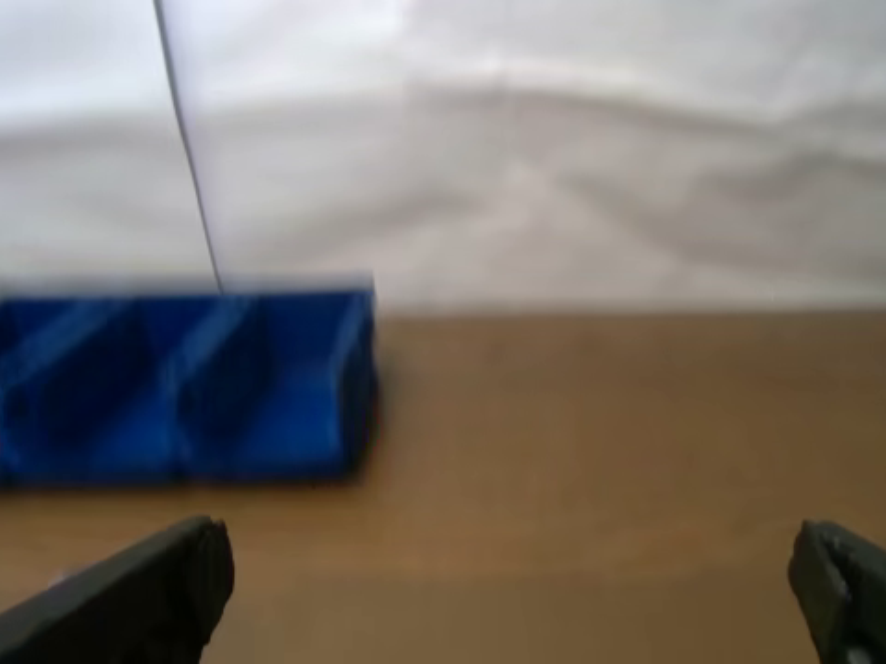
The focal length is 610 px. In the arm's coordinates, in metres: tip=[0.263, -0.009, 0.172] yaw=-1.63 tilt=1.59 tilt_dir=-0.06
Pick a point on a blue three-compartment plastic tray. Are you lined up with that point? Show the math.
Blue three-compartment plastic tray: pixel (194, 403)
Where the gripper would land if lowered vertically: below the picture
Offset right in the picture ~ -0.203 m
Offset up in the picture ~ 0.230 m
Picture right, in the arm's axes = (cos(yaw), sin(yaw)) = (cos(-1.63), sin(-1.63)) = (-0.059, -0.998)
Picture up, in the arm's axes = (-sin(yaw), cos(yaw)) = (0.998, -0.059)
Move = offset right * picture right + offset up * picture up = -0.203 * (-0.059, -0.998) + 0.230 * (0.998, -0.059) = (0.242, 0.189) m
Target = tip + move = (0.263, -0.009) + (0.242, 0.189) = (0.505, 0.180) m
Distance to move = sqrt(0.242**2 + 0.189**2) = 0.307 m
Lined up (within 0.02 m)? 0.307 >= 0.02, so no
